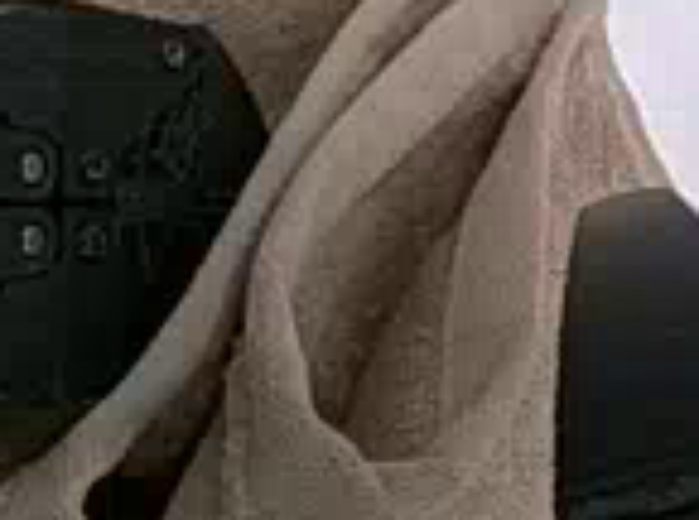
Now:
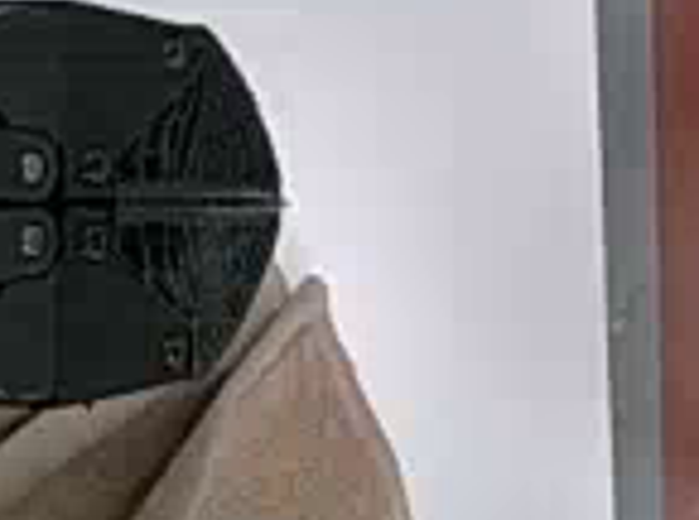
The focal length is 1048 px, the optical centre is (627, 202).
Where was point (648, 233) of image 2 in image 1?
out of view
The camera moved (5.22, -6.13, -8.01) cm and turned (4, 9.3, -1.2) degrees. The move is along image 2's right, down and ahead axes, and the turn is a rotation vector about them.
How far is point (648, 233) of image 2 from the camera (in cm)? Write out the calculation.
Match in image 1: out of view, so can't triangulate
Depth: about 254.5 cm
